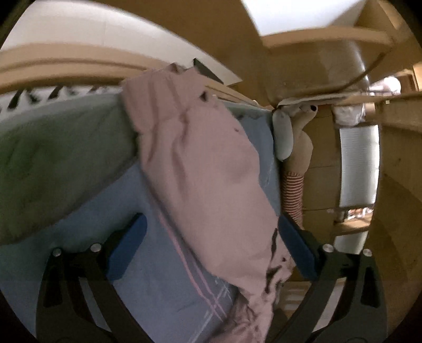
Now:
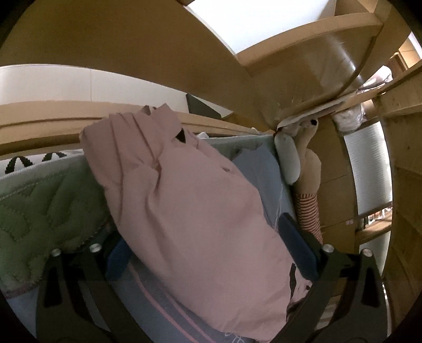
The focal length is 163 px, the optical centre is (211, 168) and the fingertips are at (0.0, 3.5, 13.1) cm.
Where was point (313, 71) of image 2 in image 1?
[324, 65]
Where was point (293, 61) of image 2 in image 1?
[308, 54]
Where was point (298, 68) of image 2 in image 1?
[311, 60]
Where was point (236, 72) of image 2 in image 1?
[257, 51]
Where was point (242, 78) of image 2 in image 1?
[261, 57]
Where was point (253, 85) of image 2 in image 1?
[267, 63]
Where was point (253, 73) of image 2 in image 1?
[271, 54]
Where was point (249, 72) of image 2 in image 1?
[268, 53]
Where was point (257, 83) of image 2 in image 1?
[271, 63]
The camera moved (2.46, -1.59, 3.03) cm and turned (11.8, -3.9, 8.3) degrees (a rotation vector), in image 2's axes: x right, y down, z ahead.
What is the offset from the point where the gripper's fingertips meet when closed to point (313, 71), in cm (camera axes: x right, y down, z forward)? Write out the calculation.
In image 1: (324, 65)
Lens distortion: too large to triangulate
Depth by eye ≈ 18.9 cm
Right of the camera ≈ 16.5 cm
Down from the camera ≈ -15.7 cm
From the fingertips = (right, down, depth) − fingertips = (16.5, -15.7, 18.9) − (0.0, 3.5, 13.1) = (16.5, -19.2, 5.8) cm
Between the fingers? no
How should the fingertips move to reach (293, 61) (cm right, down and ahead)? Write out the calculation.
In image 1: (308, 54)
Lens distortion: too large to triangulate
Depth by eye ≈ 15.3 cm
Right of the camera ≈ 10.4 cm
Down from the camera ≈ -13.4 cm
From the fingertips = (right, down, depth) − fingertips = (10.4, -13.4, 15.3) − (0.0, 3.5, 13.1) = (10.4, -16.9, 2.2) cm
Between the fingers? no
